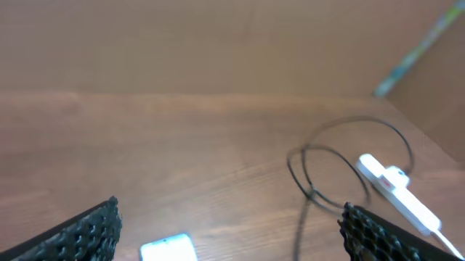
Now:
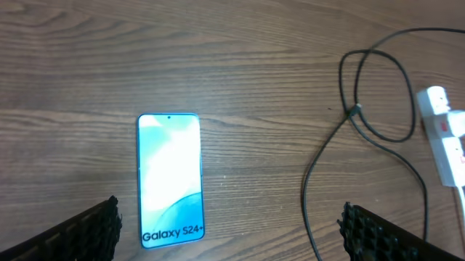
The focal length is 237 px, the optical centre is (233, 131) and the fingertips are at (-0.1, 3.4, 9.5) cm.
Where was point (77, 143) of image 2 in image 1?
out of view
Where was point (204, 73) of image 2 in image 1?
[187, 201]
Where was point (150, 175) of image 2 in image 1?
out of view
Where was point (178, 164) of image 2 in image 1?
out of view
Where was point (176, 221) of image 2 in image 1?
out of view
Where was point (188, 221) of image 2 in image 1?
out of view
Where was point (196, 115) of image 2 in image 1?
[188, 235]
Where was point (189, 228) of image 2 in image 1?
out of view
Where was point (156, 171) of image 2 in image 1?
out of view
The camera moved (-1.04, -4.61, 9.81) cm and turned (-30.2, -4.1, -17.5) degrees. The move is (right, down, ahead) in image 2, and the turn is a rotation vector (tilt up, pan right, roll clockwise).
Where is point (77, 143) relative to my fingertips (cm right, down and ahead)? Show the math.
In image 1: out of view, so can't triangulate
Depth: about 26.5 cm
Right of the camera: about -17.6 cm
Down from the camera: about 1.5 cm
From the fingertips = (right, down, depth) - fingertips = (-17.6, 1.5, 26.5) - (-0.1, 3.4, 9.5) = (-17.5, -1.9, 17.0) cm
Between the fingers? no
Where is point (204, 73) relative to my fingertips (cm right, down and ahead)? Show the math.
In image 1: (187, 201)
Lens distortion: small, but the point shifts too little to triangulate reliably
Depth: about 33.3 cm
Right of the camera = (x - centre x) * depth / focal length = (204 - 233) * 33.3 / 237 = -4.1 cm
Down from the camera = (y - centre y) * depth / focal length = (73 - 131) * 33.3 / 237 = -8.1 cm
From the fingertips = (right, down, depth) - fingertips = (-4.1, -8.1, 33.3) - (-0.1, 3.4, 9.5) = (-4.0, -11.5, 23.8) cm
Between the fingers? no
